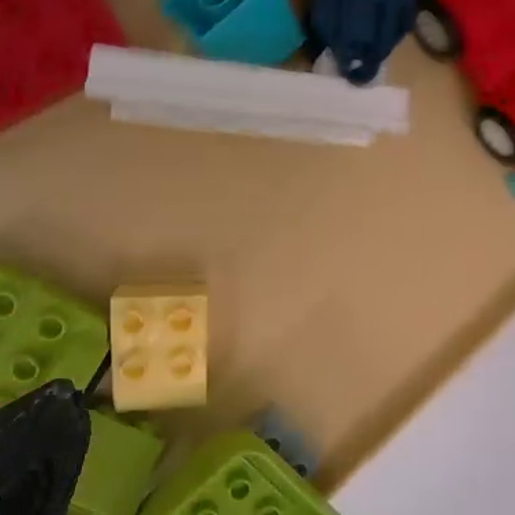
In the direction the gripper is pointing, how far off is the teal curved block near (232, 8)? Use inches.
4.7 inches
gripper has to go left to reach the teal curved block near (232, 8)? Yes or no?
Yes
